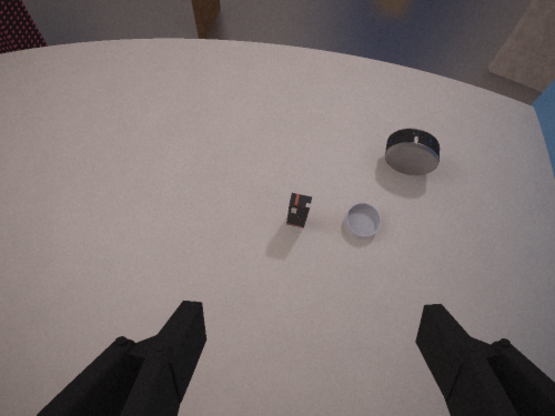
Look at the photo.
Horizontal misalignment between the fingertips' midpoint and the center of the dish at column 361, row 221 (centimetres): 18.5
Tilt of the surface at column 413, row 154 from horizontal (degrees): 90
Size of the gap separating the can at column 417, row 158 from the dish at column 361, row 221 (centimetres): 7.9
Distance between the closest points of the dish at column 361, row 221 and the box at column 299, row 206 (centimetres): 5.6
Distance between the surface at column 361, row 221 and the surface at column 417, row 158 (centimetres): 12.7
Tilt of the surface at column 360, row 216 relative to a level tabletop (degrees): 0
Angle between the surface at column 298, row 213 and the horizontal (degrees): 90
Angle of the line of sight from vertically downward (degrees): 21
